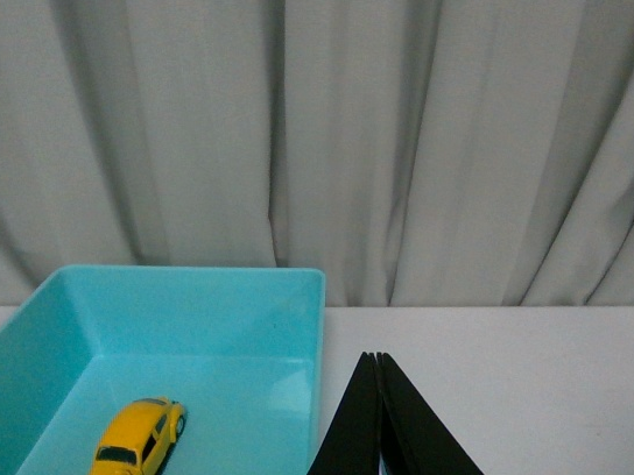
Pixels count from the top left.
Depth estimate for the spot at (x=40, y=165), please. Tell me briefly. -> Roughly 42.4 centimeters from the viewpoint.
Kindly provide the distance between the spot at (x=85, y=231) and the spot at (x=40, y=165). Tell me briefly. -> roughly 7.3 centimeters
From the camera, how far is the spot at (x=133, y=249)? Tell me briefly. -> Estimated at 49.0 centimeters.
Compute the norm of the vector from the spot at (x=553, y=462) to the spot at (x=133, y=249). Tell me briefly. -> About 43.8 centimeters, straight-line.
Estimate the real-world distance between the spot at (x=610, y=164) and the spot at (x=237, y=163). Tell me briefly. -> approx 33.5 centimeters
20 centimeters — is the spot at (x=85, y=231) closer than that to the camera? -> nope
